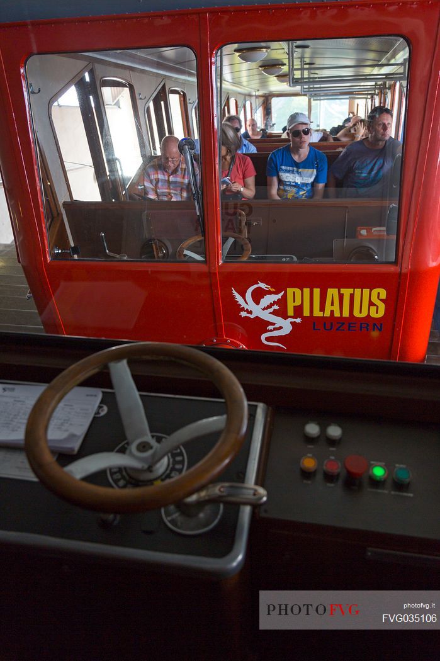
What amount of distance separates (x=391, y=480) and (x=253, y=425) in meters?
0.33

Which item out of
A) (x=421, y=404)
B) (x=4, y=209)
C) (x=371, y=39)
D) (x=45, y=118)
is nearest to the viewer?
(x=421, y=404)

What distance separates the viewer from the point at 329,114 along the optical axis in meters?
2.43

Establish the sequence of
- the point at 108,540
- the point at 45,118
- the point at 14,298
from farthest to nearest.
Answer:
the point at 14,298 > the point at 45,118 > the point at 108,540

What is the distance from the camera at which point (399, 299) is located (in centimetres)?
228

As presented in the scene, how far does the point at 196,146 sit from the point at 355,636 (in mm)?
1959

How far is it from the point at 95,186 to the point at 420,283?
5.49 ft

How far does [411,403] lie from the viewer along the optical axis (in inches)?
45.8

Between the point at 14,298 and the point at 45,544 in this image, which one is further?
the point at 14,298

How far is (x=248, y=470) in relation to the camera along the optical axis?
1031 millimetres

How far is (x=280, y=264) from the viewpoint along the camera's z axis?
2.34 meters

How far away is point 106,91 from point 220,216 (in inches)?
34.3

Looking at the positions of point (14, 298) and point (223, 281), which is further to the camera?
point (14, 298)

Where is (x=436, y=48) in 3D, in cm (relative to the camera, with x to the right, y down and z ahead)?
(85, -110, 186)

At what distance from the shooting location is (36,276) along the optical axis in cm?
258

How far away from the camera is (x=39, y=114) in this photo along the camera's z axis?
7.50ft

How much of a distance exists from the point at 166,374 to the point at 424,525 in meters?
0.70

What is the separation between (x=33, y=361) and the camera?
137cm

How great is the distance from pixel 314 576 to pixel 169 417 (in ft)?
1.66

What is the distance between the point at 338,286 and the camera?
2.31 metres

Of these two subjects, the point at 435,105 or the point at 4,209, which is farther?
the point at 4,209

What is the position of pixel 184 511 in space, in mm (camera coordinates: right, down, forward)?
(-70, 353, 931)

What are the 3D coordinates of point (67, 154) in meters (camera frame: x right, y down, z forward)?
(-0.78, -0.89, 2.43)
